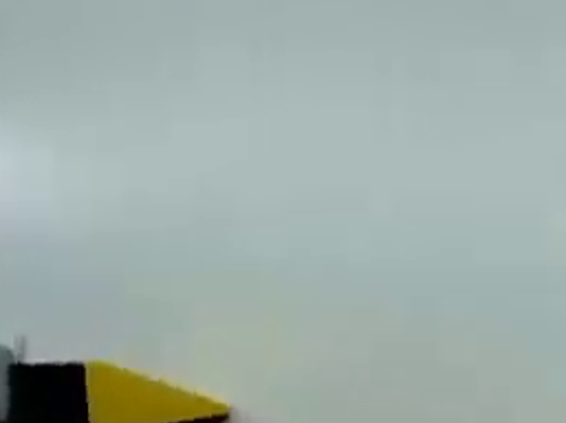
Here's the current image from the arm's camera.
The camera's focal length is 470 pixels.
Range to the spot at pixel (417, 115)? Round it.
About 14 cm.
Which would the camera see as farther away: the spot at pixel (227, 338) or the spot at pixel (7, 42)?
The spot at pixel (7, 42).
Is the spot at pixel (115, 91) more than 10 cm from where the picture was taken? Yes or no?
Yes.
Give me the range from the camera to the spot at pixel (276, 161). Round it.
About 17 cm.
Along the viewing direction, how far away is the spot at pixel (254, 355)? Round it.
About 15 cm.
